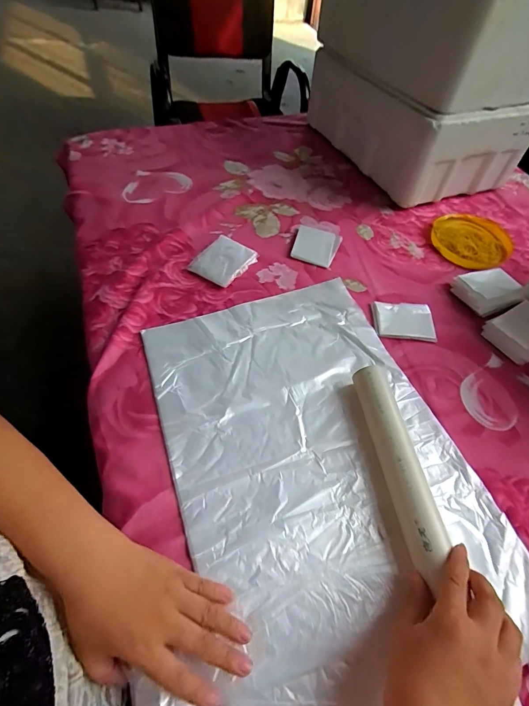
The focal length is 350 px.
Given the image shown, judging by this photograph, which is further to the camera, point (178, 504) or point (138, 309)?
point (138, 309)

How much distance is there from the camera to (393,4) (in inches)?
20.83

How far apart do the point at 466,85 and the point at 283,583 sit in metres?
0.678

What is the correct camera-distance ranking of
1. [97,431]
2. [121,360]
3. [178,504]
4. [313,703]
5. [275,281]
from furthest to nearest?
1. [275,281]
2. [121,360]
3. [97,431]
4. [178,504]
5. [313,703]

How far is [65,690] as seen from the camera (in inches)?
9.60

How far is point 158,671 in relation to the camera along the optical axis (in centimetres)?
26.3

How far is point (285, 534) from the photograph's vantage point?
1.121ft

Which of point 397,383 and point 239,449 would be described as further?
point 397,383

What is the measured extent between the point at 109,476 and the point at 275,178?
0.585 m

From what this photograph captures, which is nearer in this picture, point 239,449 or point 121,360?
point 239,449

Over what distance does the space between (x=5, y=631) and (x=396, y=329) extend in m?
0.480

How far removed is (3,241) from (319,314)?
5.740ft

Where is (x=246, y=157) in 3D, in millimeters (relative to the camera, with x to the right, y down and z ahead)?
(-38, -415, 752)

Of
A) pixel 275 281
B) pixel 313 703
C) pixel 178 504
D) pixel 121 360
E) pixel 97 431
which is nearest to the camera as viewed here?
pixel 313 703

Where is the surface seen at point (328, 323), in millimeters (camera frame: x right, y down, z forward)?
(90, -42, 495)

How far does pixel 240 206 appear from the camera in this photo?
64.2cm

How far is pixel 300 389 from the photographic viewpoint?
43.6 cm

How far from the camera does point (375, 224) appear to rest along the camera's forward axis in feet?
2.058

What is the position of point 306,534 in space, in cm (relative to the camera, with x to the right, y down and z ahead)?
(4.1, 17.7, 34.3)

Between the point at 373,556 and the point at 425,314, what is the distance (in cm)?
33.1

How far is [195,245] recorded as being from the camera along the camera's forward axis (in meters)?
0.586

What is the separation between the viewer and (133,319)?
1.577 ft

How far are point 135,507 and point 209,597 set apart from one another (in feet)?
0.363
